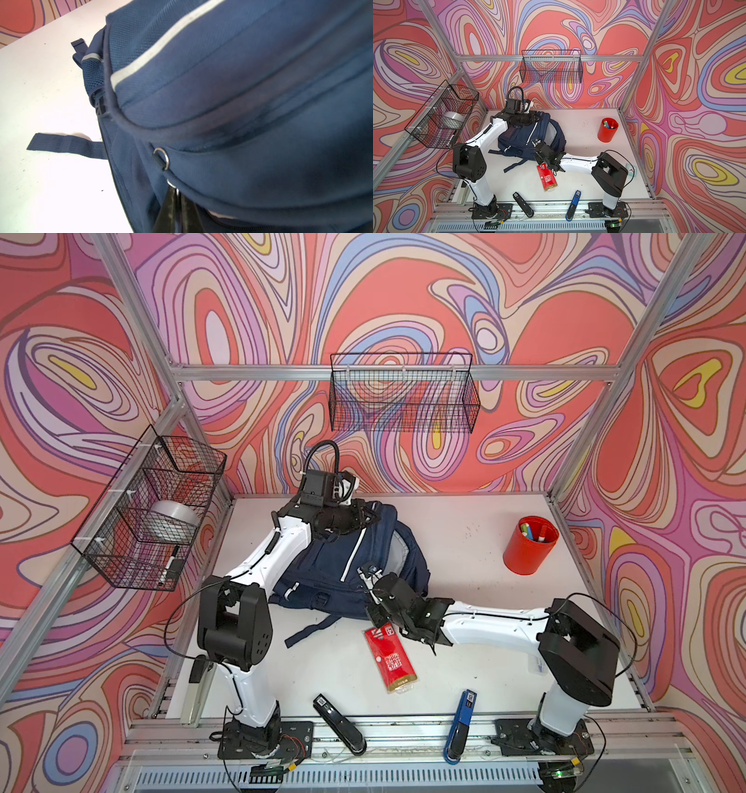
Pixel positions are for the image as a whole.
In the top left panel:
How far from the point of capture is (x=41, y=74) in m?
0.257

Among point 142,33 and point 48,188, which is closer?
point 142,33

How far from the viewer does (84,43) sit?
0.936ft

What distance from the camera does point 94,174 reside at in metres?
0.182

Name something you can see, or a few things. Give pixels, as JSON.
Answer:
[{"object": "bag", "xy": [242, 101]}, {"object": "small ring", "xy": [161, 158]}]

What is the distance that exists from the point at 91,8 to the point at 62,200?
42.6cm

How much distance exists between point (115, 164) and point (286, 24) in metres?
0.179

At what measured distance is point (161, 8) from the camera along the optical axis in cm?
8.6

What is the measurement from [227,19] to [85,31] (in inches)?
14.68

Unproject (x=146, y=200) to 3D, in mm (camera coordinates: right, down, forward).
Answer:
(-29, 71, 116)

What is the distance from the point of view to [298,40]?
0.062 meters

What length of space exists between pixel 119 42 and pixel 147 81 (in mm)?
40

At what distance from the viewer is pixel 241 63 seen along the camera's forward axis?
0.069 m

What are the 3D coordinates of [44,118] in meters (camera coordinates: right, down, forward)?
(-0.225, 0.004, 0.217)

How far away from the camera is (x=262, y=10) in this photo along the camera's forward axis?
6.8 centimetres

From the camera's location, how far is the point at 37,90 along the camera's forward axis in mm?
241

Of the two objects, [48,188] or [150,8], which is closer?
[150,8]

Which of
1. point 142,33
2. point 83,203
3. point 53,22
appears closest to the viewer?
point 142,33
